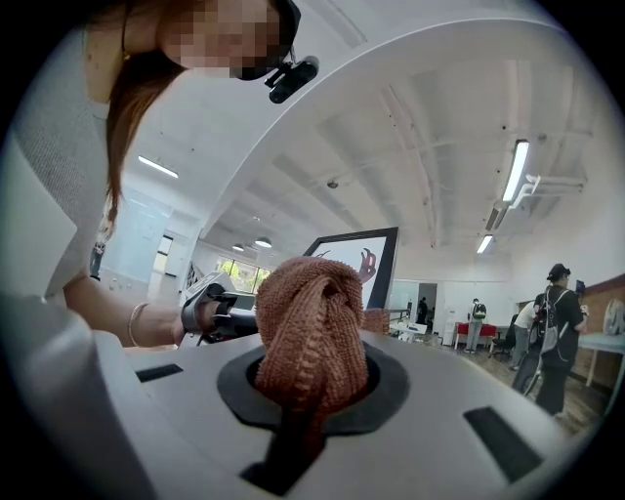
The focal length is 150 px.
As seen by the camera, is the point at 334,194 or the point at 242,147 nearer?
the point at 242,147

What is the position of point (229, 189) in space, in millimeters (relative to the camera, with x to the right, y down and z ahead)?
(-1327, -967, 1969)

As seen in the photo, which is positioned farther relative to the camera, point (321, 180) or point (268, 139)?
point (321, 180)

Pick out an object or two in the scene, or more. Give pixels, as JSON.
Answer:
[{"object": "cloth", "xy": [317, 332]}]

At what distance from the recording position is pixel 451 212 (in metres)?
3.038

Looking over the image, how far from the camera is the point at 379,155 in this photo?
8.042 ft

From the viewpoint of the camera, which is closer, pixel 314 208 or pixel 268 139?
pixel 268 139

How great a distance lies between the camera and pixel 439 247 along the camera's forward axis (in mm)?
5058

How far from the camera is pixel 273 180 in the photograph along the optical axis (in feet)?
13.040

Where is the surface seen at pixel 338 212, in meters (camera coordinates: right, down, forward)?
(0.751, -1.412, 4.991)

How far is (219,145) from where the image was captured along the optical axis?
283.4 centimetres

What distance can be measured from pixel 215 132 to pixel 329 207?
12.680 feet

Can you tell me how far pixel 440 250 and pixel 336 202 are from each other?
472.9cm

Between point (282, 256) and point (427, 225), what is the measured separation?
810.8 cm

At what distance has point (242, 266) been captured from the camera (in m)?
8.756

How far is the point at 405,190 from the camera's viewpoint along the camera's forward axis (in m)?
3.117

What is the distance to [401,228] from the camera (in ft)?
15.872

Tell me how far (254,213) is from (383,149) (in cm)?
552.7
